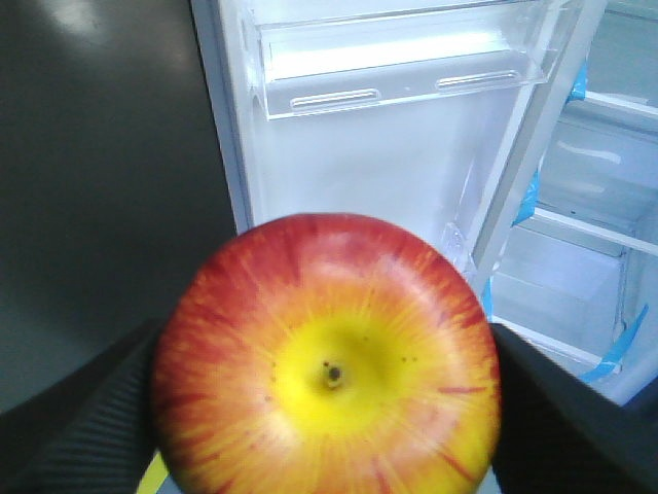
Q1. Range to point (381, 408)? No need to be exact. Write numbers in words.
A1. eighty-seven millimetres

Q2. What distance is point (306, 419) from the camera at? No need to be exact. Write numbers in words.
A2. ninety-two millimetres

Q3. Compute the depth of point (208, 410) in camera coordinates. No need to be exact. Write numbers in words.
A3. seventy-eight millimetres

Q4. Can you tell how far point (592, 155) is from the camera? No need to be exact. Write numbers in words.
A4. one thousand one hundred ninety-three millimetres

